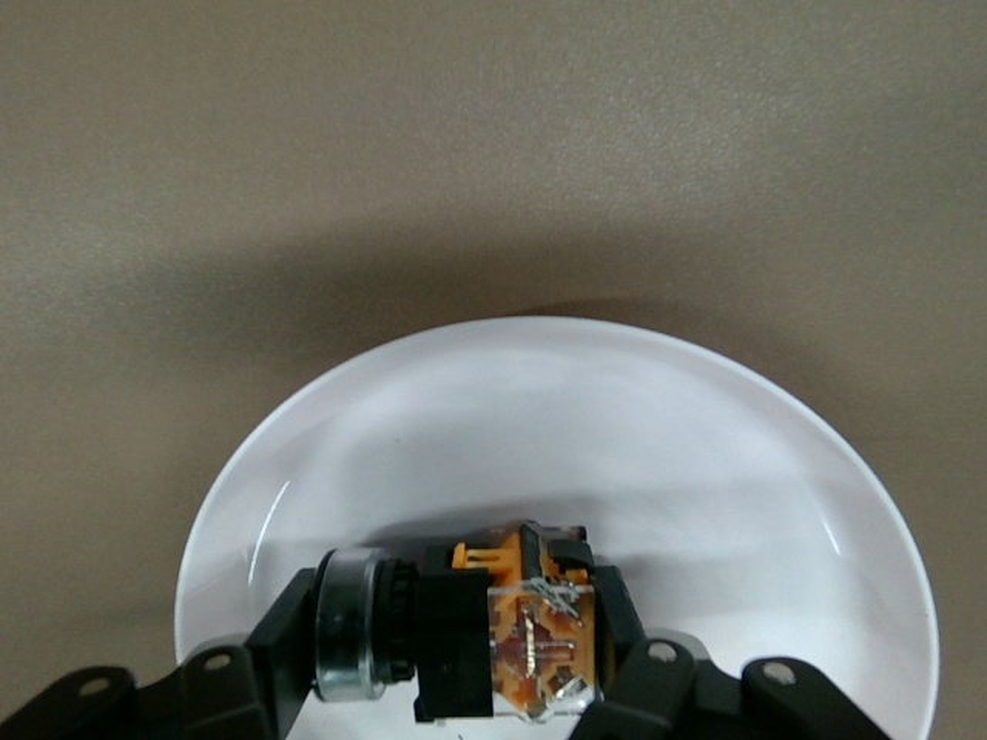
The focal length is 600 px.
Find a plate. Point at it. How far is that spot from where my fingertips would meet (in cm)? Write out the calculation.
Where the fingertips would meet: pixel (457, 589), depth ≈ 16.4 cm
Plate: pixel (756, 538), depth ≈ 15.0 cm
Forward = object depth - fingertip depth = 15.0 - 16.4 = -1.4 cm
Right of the fingertips ≈ 7.6 cm
Down from the fingertips ≈ -1.8 cm
Straight-line distance = √(forward² + right² + down²) = √((-1.4)² + 7.6² + (-1.8)²) = 7.9 cm
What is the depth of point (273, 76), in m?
0.14
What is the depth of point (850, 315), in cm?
13.9
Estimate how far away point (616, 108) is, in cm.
13.2
